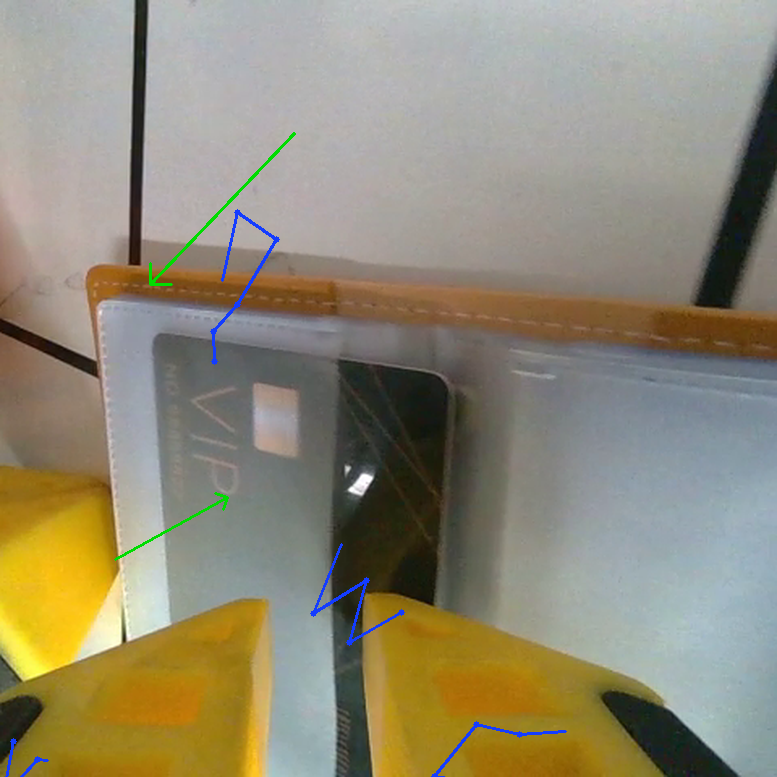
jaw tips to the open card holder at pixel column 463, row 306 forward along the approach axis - 14 millimetres
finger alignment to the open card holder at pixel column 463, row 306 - Right by 20 millimetres, up by 45 millimetres
